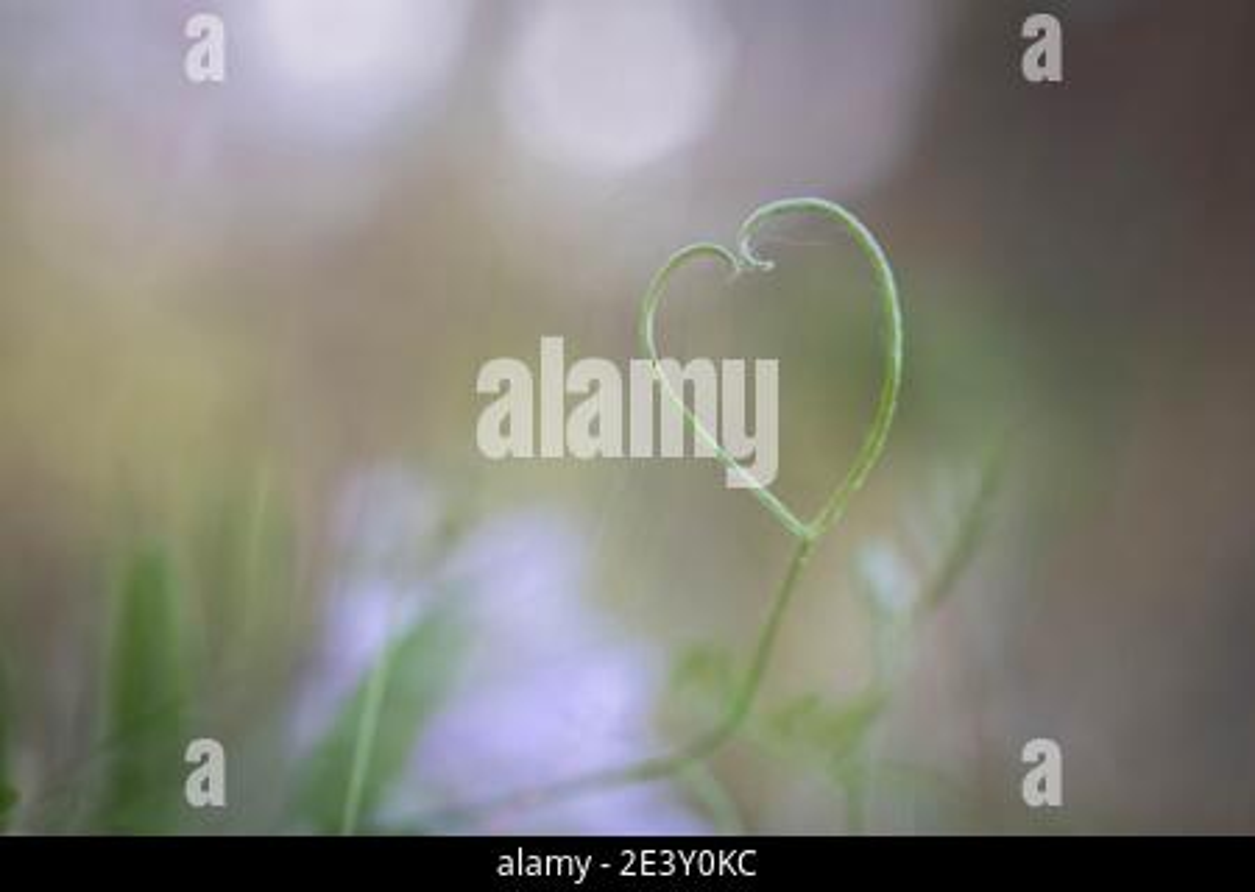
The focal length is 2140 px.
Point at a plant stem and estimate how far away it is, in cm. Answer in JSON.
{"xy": [366, 740], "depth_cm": 17.7}
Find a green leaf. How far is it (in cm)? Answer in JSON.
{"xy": [143, 701], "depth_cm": 17.7}
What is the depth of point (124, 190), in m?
0.217
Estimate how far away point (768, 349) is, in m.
0.220
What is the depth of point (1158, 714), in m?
0.219
